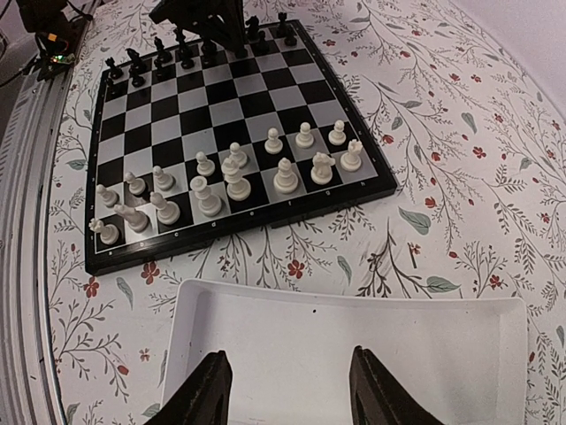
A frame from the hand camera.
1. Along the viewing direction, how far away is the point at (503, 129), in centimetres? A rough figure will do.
30 centimetres
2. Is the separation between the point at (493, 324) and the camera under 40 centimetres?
Yep
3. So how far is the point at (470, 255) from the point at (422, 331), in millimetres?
84 millimetres
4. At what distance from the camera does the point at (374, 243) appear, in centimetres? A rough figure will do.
24 centimetres
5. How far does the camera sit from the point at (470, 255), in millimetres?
233 millimetres
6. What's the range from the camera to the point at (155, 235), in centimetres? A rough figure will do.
23 centimetres
